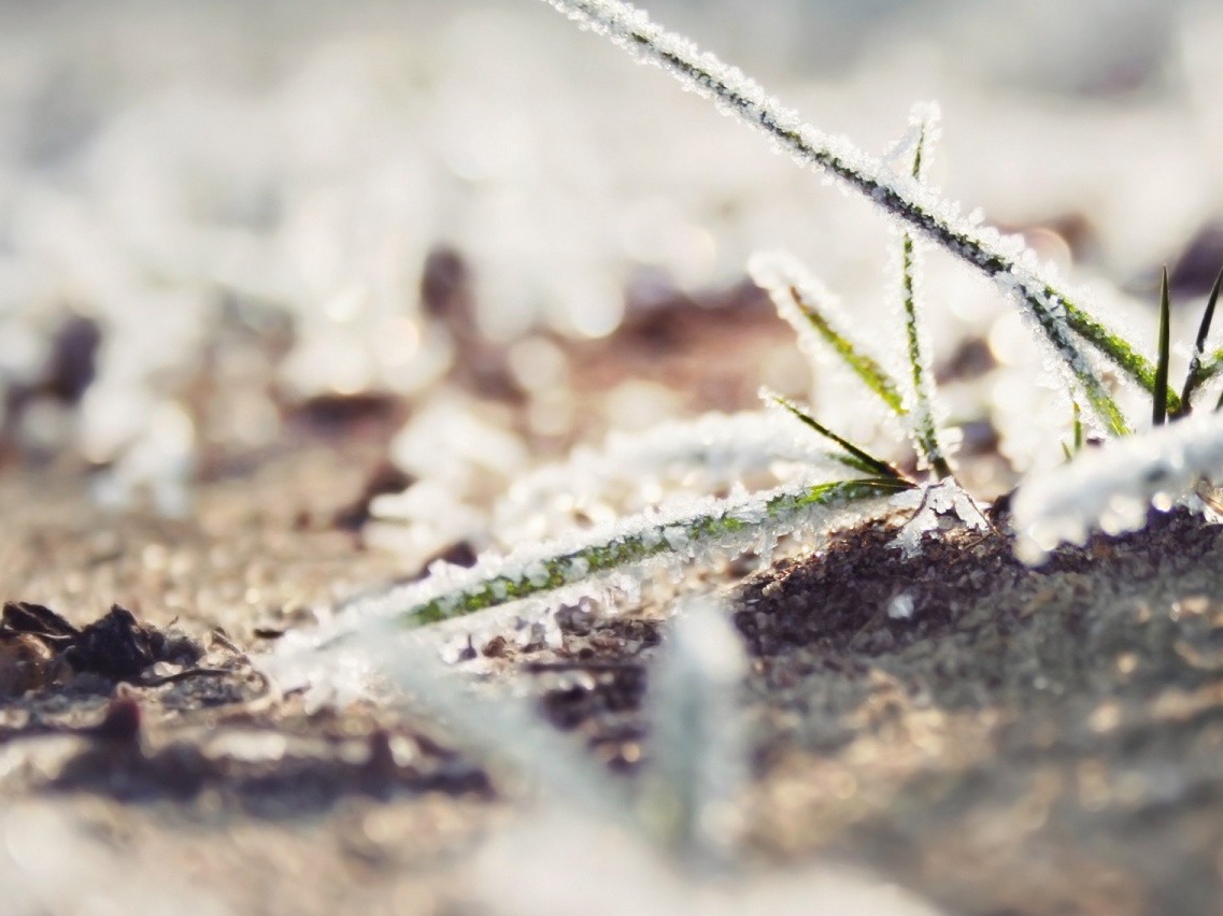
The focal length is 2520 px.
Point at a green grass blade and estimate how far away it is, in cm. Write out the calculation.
Pixel: (653, 544)
Endpoints: (401, 614), (900, 482)
Apparent size = √((900 - 401)² + (614 - 482)²) = 516 px
Actual size ≈ 3.6 cm
Depth = focal length × actual size / apparent size = 2520 × 3.6 / 516 = 17.6 cm
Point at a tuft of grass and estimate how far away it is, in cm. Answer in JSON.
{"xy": [1132, 389], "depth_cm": 18.6}
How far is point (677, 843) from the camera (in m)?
0.140
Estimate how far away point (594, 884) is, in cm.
13.9
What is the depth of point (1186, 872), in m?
0.141
